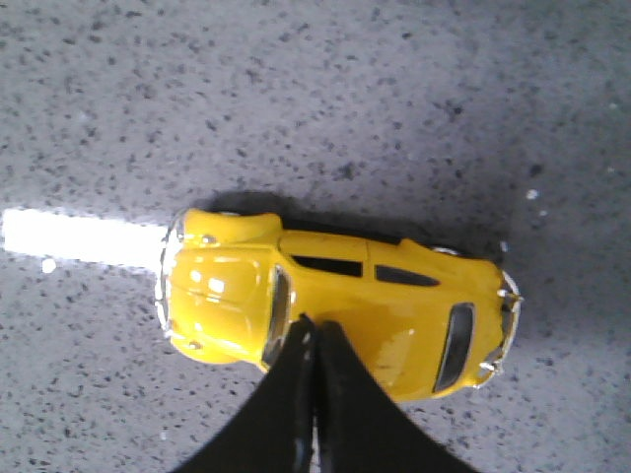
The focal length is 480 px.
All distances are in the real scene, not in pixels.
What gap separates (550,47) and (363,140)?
0.06m

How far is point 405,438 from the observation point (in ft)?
0.23

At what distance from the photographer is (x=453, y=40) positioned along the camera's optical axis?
0.491 ft

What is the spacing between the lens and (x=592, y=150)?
15.4 centimetres

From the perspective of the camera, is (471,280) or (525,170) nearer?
(471,280)

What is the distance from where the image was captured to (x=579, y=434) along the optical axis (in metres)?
0.17

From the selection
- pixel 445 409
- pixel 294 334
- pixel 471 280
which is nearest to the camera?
pixel 294 334

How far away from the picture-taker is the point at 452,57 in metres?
0.15

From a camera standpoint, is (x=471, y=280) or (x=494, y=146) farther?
(x=494, y=146)

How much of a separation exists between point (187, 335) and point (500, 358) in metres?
0.09

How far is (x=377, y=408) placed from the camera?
0.259ft

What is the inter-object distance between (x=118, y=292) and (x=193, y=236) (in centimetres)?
5.0

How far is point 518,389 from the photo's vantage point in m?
0.17

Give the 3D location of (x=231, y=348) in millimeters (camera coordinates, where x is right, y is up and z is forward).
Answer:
(-24, -33, 132)

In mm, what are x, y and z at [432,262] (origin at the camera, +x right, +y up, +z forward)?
(31, -10, 133)

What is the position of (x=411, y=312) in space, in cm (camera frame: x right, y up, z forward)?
(2.4, -2.2, 12.3)

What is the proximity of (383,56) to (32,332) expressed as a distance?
153 millimetres

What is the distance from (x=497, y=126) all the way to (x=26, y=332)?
6.93 inches

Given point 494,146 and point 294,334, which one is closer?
point 294,334

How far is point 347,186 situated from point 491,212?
0.05m

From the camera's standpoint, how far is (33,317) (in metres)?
0.17

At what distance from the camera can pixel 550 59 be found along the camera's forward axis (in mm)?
150

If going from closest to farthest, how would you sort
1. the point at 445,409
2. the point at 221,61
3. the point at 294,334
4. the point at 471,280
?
the point at 294,334
the point at 471,280
the point at 221,61
the point at 445,409
